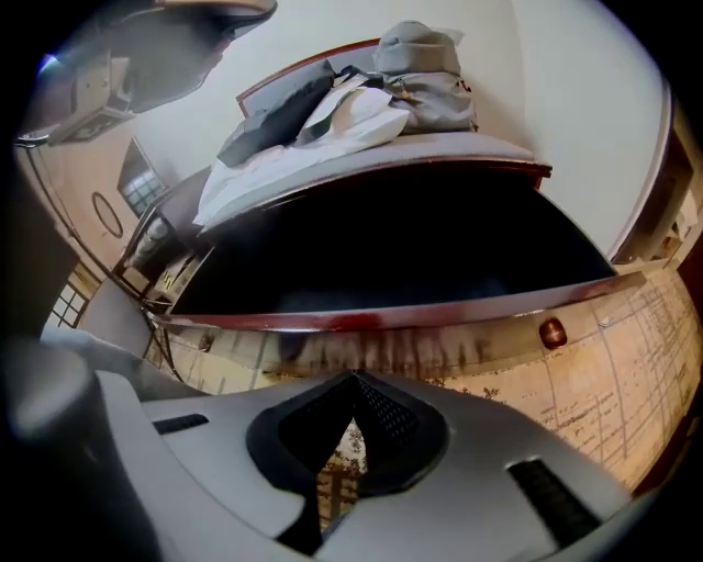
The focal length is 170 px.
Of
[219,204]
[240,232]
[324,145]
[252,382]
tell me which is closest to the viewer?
[324,145]

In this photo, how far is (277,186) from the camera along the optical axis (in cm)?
33.1

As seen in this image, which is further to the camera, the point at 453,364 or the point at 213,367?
the point at 213,367

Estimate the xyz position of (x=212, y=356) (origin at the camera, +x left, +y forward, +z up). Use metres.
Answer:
(0.707, 0.657, -0.351)

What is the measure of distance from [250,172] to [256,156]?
0.227 feet

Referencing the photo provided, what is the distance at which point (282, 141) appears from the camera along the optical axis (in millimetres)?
404

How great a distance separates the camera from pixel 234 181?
42.5 centimetres

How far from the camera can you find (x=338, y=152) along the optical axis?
31.3cm

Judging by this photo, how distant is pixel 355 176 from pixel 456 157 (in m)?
0.182

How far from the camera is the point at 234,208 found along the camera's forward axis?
1.180ft

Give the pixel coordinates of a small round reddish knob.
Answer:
(551, 332)

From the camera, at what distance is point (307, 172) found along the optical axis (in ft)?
1.043

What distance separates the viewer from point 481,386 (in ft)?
1.124

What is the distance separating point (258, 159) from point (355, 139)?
327mm

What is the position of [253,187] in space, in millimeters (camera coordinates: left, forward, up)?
(270, 373, 271)

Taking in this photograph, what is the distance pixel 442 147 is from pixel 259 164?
19.37 inches

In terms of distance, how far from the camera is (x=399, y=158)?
0.247 meters

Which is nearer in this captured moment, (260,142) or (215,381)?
(260,142)
